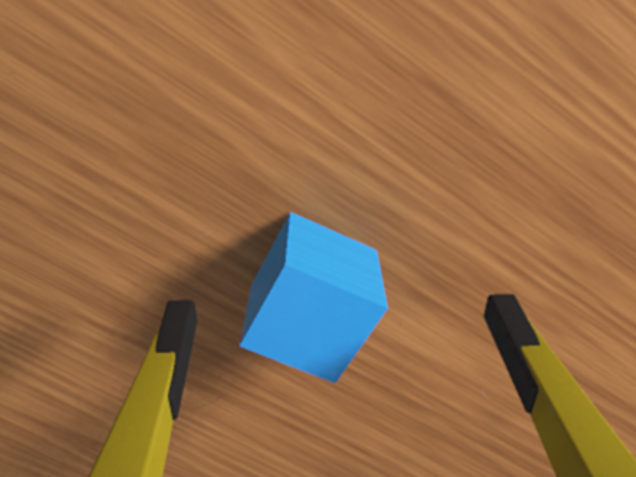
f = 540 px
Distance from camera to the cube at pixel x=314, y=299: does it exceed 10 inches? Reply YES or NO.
NO
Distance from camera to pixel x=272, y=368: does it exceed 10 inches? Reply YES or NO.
NO
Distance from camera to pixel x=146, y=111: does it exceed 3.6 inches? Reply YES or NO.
YES
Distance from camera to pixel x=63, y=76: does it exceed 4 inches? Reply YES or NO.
YES
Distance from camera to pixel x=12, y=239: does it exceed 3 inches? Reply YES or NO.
YES
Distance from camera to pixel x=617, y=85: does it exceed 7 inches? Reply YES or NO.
NO
